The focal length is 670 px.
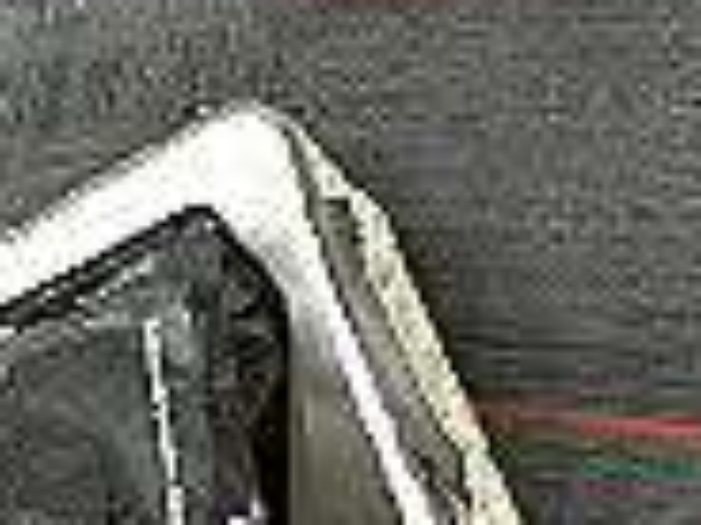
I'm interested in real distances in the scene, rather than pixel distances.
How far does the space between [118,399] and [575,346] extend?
0.28 metres

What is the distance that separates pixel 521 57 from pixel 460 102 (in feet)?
0.17

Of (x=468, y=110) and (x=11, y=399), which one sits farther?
(x=468, y=110)

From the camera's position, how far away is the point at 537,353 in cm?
44.6

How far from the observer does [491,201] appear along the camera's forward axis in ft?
1.57

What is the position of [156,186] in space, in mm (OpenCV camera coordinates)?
(-113, -45, 376)

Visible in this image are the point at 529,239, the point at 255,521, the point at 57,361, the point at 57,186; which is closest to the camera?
the point at 255,521

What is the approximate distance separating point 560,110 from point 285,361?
0.825 feet

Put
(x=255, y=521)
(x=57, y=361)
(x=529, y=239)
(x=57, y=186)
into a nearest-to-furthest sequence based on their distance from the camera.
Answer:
(x=255, y=521) < (x=57, y=361) < (x=529, y=239) < (x=57, y=186)

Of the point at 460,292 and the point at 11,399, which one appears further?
the point at 460,292

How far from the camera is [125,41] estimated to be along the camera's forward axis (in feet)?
2.05

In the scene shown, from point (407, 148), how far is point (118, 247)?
22.6 cm

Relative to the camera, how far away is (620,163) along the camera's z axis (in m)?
0.46

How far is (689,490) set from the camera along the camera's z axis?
1.332 ft

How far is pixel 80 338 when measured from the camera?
38.1cm

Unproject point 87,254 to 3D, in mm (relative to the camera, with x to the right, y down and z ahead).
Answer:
(-169, -5, 407)

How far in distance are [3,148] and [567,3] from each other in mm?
535

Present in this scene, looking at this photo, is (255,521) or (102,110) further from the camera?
(102,110)

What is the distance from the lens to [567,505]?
1.379 feet

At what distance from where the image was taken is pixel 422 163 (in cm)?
50.1

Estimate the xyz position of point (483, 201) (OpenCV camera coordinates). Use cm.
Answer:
(8.9, -4.2, 48.0)

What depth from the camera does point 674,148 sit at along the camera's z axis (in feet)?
1.49

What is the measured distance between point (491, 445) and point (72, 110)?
1.594ft
